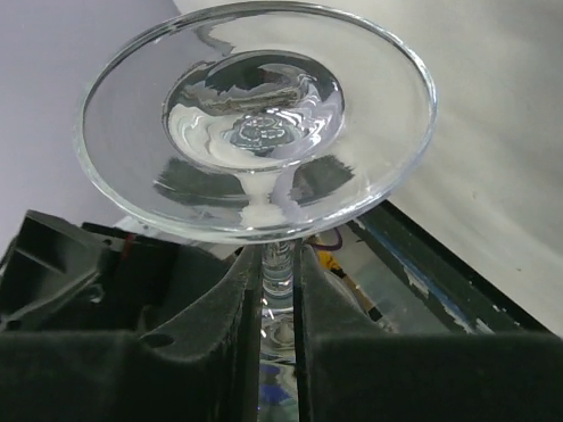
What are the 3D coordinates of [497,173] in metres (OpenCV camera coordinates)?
(0.072, -0.013, 0.145)

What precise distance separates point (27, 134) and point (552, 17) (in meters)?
0.836

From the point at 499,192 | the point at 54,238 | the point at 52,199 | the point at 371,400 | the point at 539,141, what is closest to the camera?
the point at 371,400

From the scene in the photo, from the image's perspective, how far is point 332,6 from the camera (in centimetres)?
17.5

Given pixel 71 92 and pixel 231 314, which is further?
pixel 71 92

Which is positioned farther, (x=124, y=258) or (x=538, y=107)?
(x=124, y=258)

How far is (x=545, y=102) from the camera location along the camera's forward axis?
0.103 metres

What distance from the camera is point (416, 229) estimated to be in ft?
0.956

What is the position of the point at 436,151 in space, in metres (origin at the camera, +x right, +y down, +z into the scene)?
(0.063, -0.024, 0.178)

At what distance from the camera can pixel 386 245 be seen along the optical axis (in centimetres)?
39.3

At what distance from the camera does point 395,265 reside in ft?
1.324

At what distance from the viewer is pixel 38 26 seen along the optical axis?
692 mm

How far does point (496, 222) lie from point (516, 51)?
0.087m

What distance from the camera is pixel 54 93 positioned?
745mm

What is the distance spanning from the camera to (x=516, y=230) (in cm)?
15.9

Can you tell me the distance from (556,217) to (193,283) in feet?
0.846

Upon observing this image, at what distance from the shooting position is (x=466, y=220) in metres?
0.195

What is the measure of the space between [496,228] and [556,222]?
0.042 metres

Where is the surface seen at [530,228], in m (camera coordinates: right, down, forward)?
(0.085, 0.006, 0.148)

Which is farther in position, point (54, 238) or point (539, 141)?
point (54, 238)

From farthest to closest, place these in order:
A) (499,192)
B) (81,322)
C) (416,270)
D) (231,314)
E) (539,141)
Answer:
(416,270), (81,322), (499,192), (539,141), (231,314)

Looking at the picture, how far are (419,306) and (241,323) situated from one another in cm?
38.2

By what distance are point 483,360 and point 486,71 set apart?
103mm
